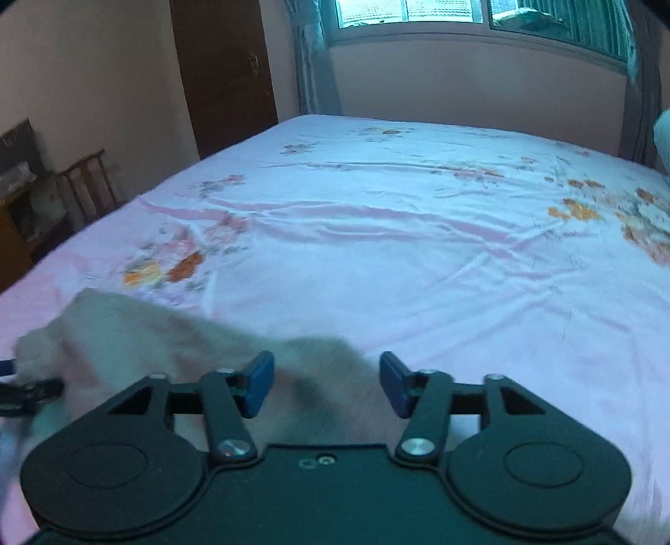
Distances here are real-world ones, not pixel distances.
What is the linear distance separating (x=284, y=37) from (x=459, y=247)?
68.46 inches

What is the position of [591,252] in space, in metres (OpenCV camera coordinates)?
(0.316, -0.042, 0.278)

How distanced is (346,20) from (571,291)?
1794 millimetres

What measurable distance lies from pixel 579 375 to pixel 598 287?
0.412ft

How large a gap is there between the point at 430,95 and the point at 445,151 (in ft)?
3.00

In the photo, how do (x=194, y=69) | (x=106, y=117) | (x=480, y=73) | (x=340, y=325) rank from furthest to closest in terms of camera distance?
(x=194, y=69), (x=106, y=117), (x=480, y=73), (x=340, y=325)

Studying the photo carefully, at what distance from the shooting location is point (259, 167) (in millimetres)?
667

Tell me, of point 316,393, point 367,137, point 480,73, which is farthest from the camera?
point 480,73

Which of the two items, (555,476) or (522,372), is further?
(522,372)

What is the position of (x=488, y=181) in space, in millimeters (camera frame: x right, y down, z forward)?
(267, -178, 457)

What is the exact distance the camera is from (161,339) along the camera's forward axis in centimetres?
23.9

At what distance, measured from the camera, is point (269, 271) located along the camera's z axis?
33.2 centimetres

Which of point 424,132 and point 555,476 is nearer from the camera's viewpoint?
point 555,476

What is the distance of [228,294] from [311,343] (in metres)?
0.14

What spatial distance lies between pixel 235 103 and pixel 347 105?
0.80 m

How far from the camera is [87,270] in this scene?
40.2 centimetres

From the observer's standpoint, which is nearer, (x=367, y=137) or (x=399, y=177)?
(x=399, y=177)

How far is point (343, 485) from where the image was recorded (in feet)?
0.16

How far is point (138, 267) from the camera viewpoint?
390mm

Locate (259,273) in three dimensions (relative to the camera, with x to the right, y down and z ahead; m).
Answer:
(-0.076, -0.015, 0.332)

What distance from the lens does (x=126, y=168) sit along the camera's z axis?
1715mm

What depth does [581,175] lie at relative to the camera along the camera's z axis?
482mm

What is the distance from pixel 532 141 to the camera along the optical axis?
69.7cm
